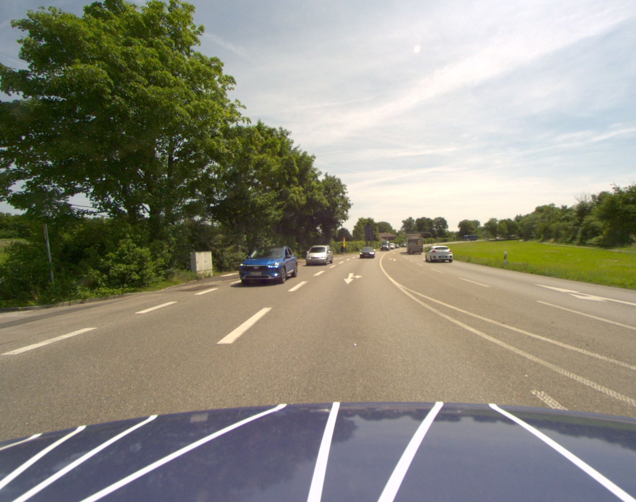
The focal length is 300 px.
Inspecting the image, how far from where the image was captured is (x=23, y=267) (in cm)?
1131

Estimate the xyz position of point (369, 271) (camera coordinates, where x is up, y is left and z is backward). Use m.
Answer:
(-1.29, -3.30, -19.03)

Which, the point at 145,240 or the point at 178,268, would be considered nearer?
the point at 145,240

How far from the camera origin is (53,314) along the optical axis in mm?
9980

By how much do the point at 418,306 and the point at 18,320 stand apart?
37.1ft

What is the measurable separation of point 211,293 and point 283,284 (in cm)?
291

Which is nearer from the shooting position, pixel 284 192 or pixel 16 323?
pixel 16 323

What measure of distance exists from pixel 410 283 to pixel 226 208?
1320 centimetres

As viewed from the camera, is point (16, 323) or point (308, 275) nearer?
point (16, 323)

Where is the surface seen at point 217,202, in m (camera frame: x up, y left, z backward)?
(3.24, 6.56, -20.68)

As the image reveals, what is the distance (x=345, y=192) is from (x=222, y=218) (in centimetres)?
2926

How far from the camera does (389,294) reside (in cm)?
1018

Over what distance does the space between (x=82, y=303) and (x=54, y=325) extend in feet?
11.3

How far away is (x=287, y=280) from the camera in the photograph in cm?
1563

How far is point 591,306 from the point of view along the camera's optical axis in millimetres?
7233

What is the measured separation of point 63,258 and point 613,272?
96.7 feet

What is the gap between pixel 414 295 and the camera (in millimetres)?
9683

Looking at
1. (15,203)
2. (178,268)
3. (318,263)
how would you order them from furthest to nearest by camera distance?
(318,263)
(178,268)
(15,203)

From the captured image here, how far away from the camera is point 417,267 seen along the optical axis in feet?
68.3

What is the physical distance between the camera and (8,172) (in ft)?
36.7

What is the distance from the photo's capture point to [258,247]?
75.0 feet

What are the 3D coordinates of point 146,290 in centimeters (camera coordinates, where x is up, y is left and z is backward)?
(-164, 704, -1308)

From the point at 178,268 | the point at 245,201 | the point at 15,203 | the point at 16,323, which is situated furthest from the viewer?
the point at 245,201
